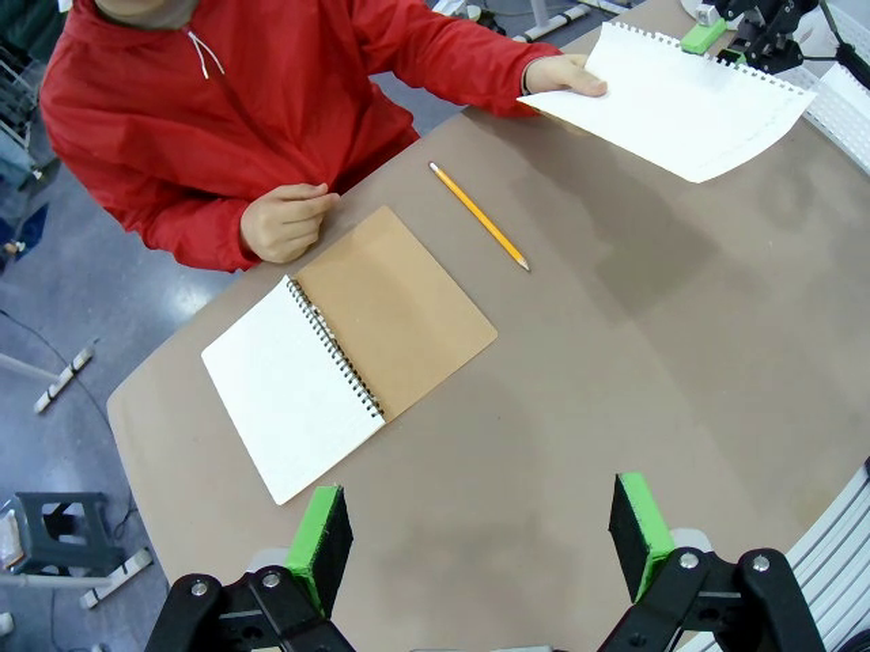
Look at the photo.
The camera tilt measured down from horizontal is 65 degrees.
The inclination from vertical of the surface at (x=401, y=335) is 89 degrees.
